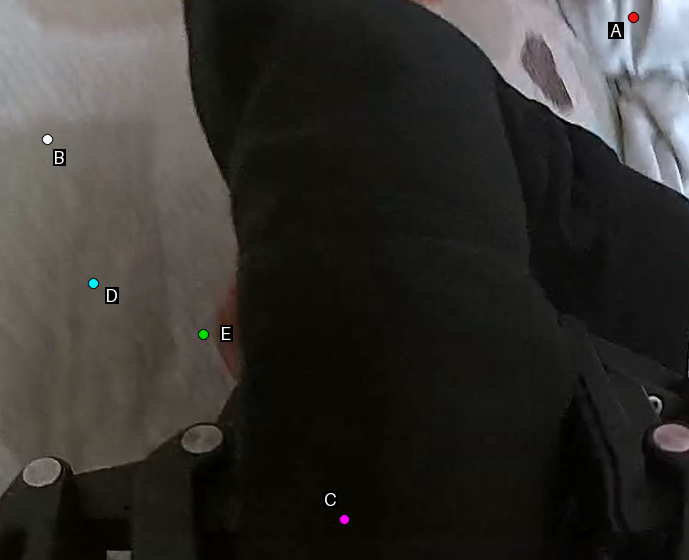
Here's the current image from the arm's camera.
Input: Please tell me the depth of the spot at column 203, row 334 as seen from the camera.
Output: 20.1cm
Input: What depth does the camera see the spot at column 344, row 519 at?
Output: 7.1cm
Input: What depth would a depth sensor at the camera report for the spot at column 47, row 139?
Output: 18.9cm
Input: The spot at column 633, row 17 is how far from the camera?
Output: 49.6cm
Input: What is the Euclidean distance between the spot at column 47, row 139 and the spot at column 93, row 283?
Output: 5.9cm
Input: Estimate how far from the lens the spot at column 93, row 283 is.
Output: 18.4cm
